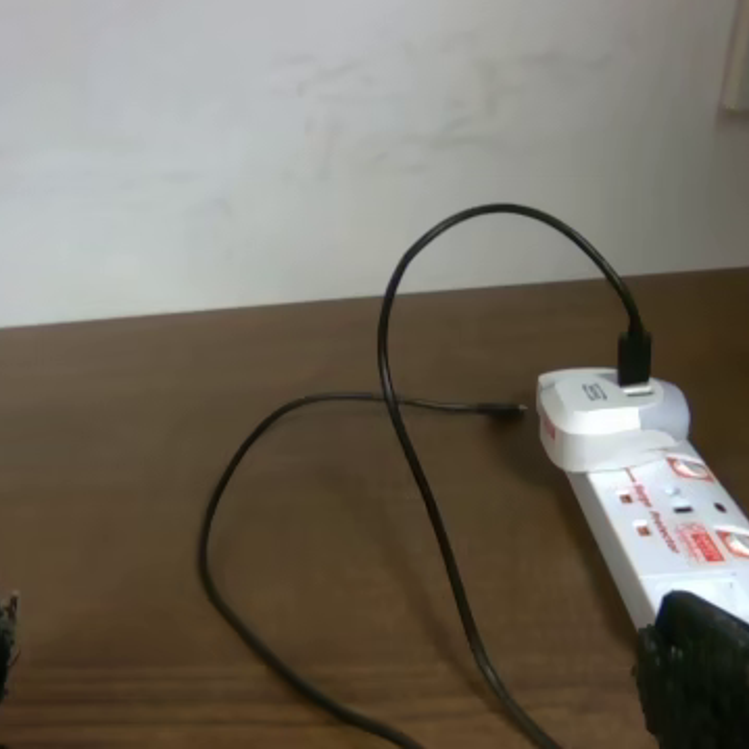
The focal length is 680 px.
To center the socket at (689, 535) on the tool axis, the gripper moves 15.8 cm to the right and 11.9 cm down.
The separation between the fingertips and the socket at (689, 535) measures 26.2 cm.
